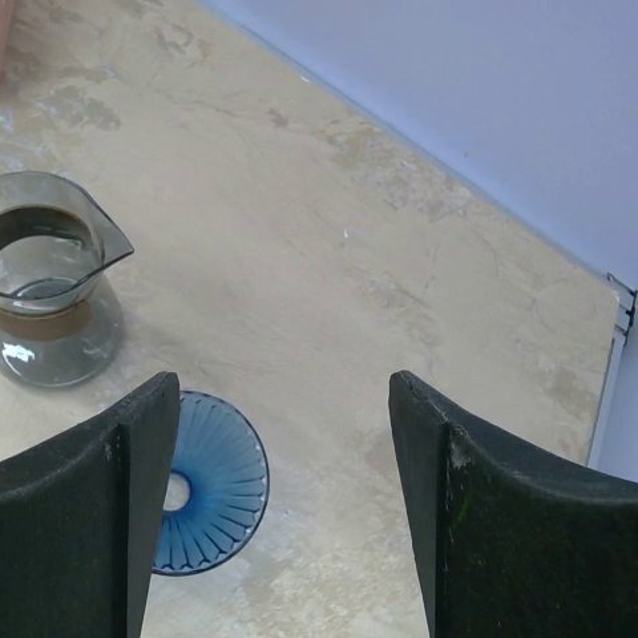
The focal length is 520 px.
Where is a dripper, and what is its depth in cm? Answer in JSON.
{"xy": [215, 481], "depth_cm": 32.9}
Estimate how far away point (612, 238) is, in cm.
55.2
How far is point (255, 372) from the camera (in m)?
0.40
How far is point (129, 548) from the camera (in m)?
0.10
